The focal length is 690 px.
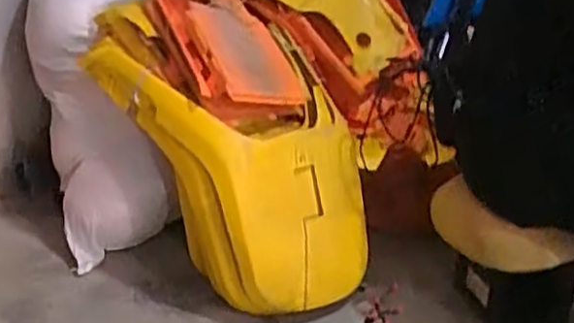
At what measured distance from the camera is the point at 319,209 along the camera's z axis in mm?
1353

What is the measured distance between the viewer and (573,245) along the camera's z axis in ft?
4.176

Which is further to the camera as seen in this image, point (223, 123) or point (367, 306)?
point (223, 123)

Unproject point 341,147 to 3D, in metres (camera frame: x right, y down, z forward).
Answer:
(0.110, -0.028, 1.398)

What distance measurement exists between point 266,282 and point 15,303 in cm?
49.9

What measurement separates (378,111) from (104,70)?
72.0 centimetres

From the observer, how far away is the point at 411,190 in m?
1.538

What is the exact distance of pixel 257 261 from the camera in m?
1.338

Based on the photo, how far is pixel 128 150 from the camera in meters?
1.515

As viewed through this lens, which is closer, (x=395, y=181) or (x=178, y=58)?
(x=178, y=58)

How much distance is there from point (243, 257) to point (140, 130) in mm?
346

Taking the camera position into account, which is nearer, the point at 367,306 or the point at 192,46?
the point at 367,306

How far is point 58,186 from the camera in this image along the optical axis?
5.512ft

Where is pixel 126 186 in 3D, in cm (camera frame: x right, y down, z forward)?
(-37.0, 5.8, 156.9)

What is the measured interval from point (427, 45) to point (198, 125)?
3.743 ft

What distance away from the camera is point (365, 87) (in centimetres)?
176.8

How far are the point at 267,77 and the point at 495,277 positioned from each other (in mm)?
609

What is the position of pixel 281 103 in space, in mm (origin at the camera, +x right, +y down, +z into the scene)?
(-11, -119, 1412)

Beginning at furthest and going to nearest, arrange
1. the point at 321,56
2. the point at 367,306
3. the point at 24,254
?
the point at 321,56 > the point at 24,254 > the point at 367,306

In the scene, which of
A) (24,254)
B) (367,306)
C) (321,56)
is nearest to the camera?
(367,306)

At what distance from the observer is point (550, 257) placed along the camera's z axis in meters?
1.271

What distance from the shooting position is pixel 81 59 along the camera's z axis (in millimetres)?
1508

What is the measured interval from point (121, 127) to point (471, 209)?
748 mm
